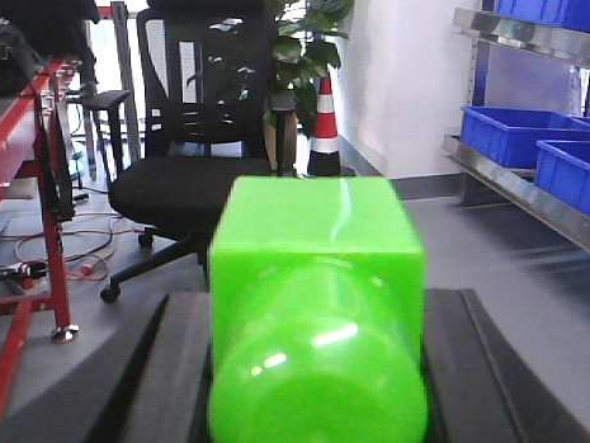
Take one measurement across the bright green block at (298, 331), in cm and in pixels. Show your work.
Real span ~ 2.9 cm
Opposite edges: (212, 331), (421, 331)
Span in pixels = 421 - 212 = 209 px
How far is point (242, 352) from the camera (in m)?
0.078
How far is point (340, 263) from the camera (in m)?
0.088
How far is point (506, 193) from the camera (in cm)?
221.6
